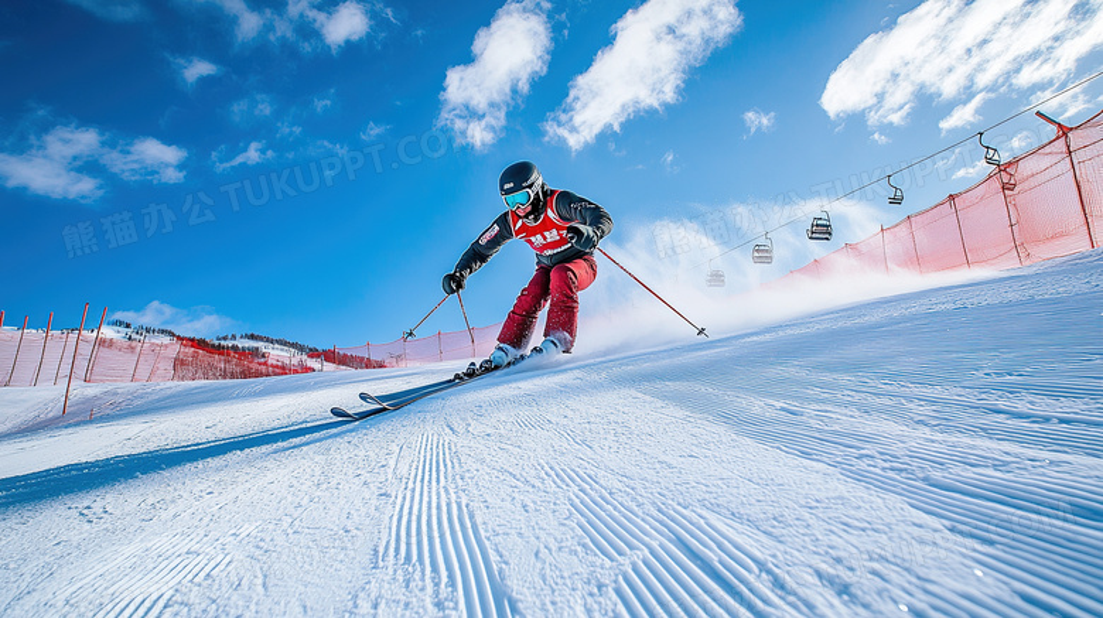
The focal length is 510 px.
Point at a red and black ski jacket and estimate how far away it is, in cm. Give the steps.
Location: (539, 232)
Edges: (456, 263), (607, 212)
Size in pixels = sqrt((607 - 456)^2 + (263 - 212)^2) = 159 px
Physical size ≈ 116.4 cm
Depth = focal length * physical size / size in pixels = 510 * 116.4 / 159 = 373.4 cm
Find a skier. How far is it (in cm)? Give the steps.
Location: (555, 258)
Edges: (533, 352), (535, 166)
Size in pixels = sqrt((535 - 533)^2 + (352 - 166)^2) = 186 px
Physical size ≈ 134.3 cm
Depth = focal length * physical size / size in pixels = 510 * 134.3 / 186 = 368.2 cm
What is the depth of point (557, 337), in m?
3.51
